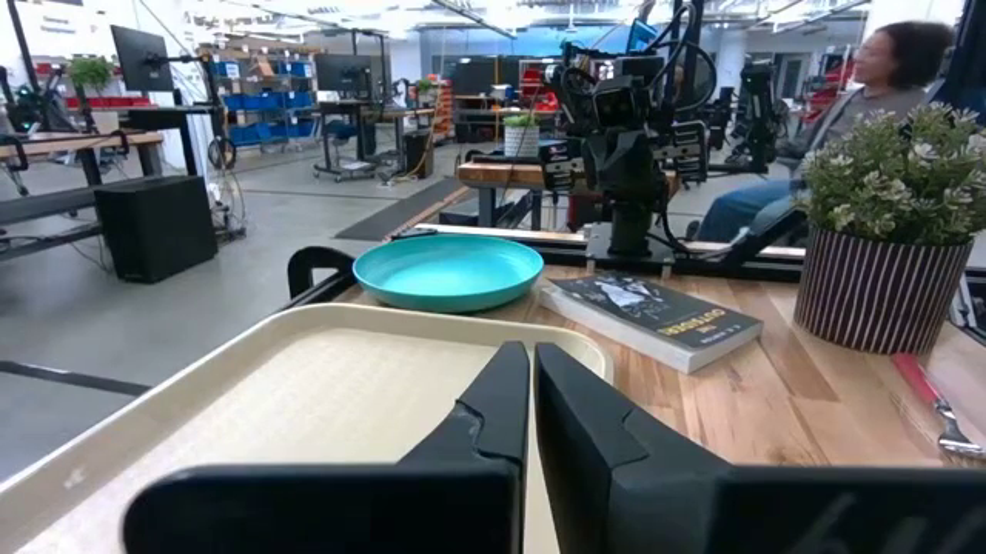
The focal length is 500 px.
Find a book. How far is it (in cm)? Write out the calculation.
Location: (655, 313)
Opposite edges: (542, 281), (733, 350)
Size in the image = √((733 − 542)² + (350 − 281)²) = 203 px
Actual size ≈ 23.3 cm
Depth = focal length × actual size ÷ size in the image = 500 × 23.3 ÷ 203 = 57.4 cm
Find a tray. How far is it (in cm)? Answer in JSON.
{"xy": [233, 423], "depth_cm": 39.4}
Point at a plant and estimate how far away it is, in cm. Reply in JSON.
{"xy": [892, 217], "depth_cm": 45.0}
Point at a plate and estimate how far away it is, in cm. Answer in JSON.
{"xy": [449, 273], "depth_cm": 70.1}
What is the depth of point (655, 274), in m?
0.715
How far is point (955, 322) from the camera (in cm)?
57.3
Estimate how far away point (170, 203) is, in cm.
294.1
